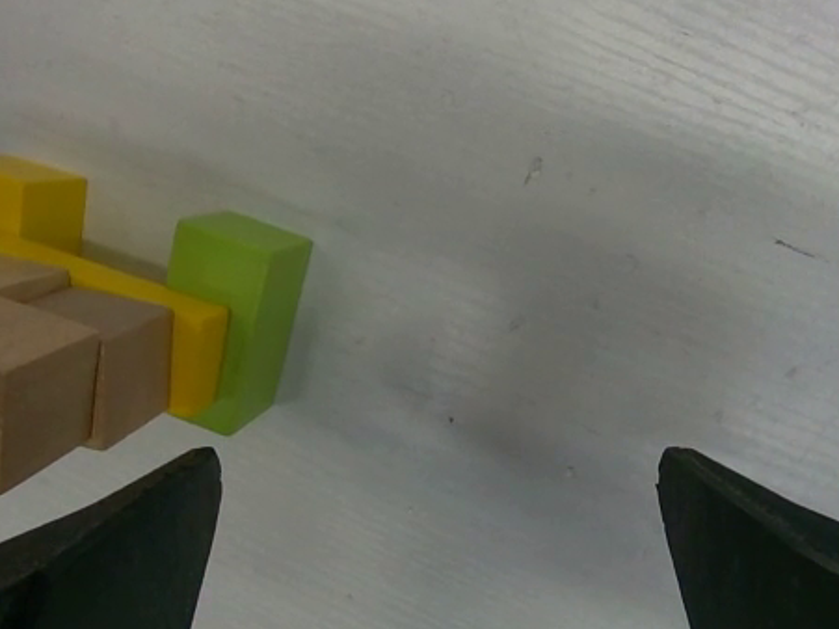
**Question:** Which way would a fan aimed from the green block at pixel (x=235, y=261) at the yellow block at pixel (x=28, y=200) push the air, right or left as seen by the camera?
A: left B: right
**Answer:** A

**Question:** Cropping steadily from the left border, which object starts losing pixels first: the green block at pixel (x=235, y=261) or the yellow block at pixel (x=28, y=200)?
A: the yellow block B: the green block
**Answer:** A

